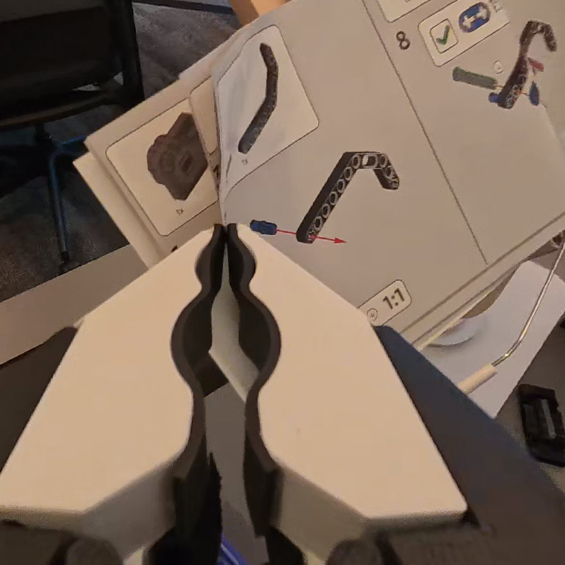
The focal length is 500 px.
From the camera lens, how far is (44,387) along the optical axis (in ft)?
0.256

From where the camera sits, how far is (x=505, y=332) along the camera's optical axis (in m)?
0.423

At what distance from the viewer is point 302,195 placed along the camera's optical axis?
16.7 cm

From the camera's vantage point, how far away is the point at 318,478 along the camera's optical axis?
6.8cm

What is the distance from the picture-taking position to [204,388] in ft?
1.211

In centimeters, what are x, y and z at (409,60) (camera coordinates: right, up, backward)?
(4.2, 7.6, -18.0)

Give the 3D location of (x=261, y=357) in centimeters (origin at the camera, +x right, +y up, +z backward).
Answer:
(-0.5, -1.6, -10.3)

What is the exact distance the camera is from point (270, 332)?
9.6cm

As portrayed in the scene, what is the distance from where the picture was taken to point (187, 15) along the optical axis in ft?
9.049

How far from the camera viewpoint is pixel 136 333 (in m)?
0.091

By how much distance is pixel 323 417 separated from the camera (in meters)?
0.078
